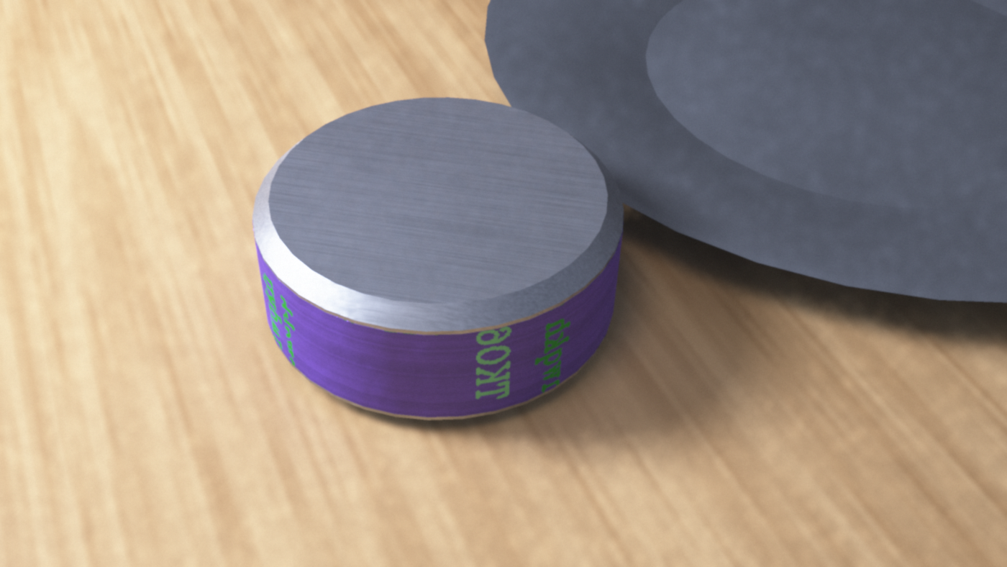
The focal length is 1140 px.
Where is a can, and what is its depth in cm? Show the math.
Position in the image: (439, 257)
Opposite edges: (257, 258), (618, 258)
Span in pixels = 618 − 257 = 361 px
True span ≈ 7.9 cm
Distance from the camera = focal length × true span ÷ span in pixels = 1140 × 7.9 ÷ 361 = 24.9 cm
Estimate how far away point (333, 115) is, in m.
0.34
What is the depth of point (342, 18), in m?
0.39
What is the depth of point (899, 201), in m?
0.31
